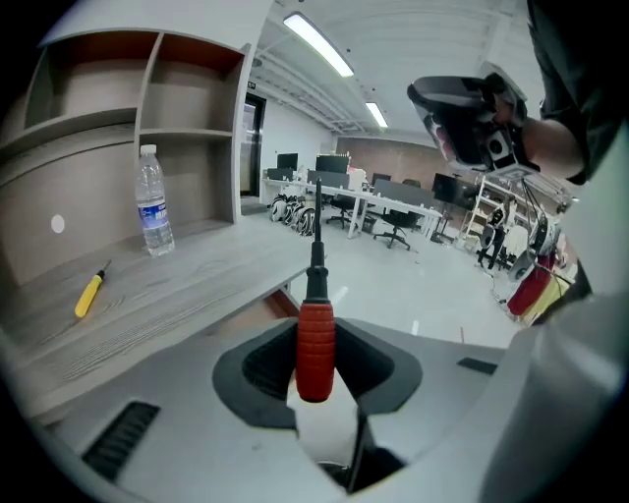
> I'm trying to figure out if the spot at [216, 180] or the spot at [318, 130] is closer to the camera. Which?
the spot at [216, 180]
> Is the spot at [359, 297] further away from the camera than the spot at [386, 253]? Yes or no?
no
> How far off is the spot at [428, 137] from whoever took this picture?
10.5 feet
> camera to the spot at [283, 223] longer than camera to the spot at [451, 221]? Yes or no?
no
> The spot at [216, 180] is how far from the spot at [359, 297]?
4.5 feet
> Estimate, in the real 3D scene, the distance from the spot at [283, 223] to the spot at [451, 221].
15.9 feet
